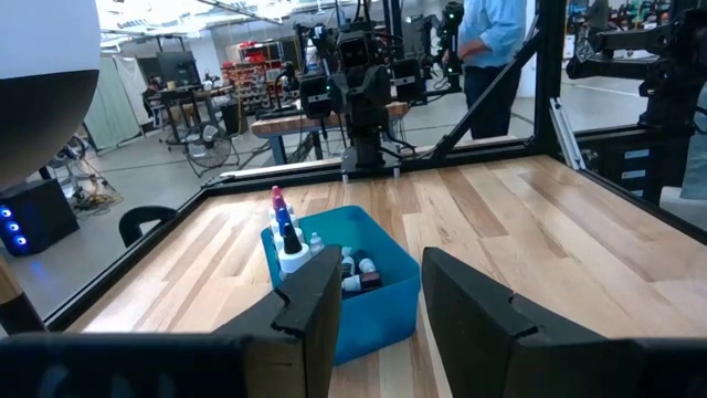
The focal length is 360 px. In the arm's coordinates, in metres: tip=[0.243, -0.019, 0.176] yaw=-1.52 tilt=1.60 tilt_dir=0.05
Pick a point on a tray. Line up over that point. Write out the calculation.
Tray: at (376, 304)
Going straight down, the gripper lands: below the picture
Offset right in the picture ≈ -0.011 m
Offset up in the picture ≈ 0.161 m
Picture right, in the arm's axes = (cos(yaw), sin(yaw)) = (cos(-1.52), sin(-1.52)) = (0.051, -0.999)
Picture up, in the arm's axes = (-sin(yaw), cos(yaw)) = (0.999, 0.051)
Move = offset right × picture right + offset up × picture up = -0.011 × (0.051, -0.999) + 0.161 × (0.999, 0.051) = (0.160, 0.019) m
New position = tip + move = (0.243, -0.019) + (0.160, 0.019) = (0.403, 0.000) m
Distance to move = √(0.160² + 0.019²) = 0.161 m
Lined up to begin with (within 0.02 m)? 0.161 ≥ 0.02, so no
